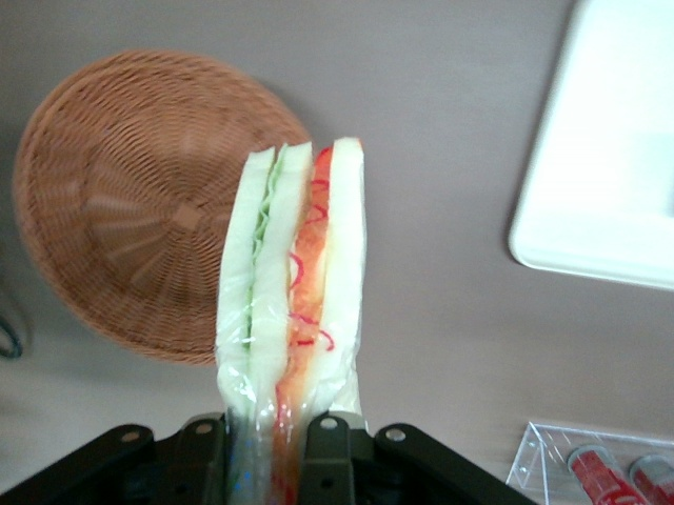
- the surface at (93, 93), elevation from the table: 2 in
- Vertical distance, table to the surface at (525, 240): 0 in
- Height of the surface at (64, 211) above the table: 1 in
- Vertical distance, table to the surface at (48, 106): 2 in
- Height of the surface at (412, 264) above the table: 0 in
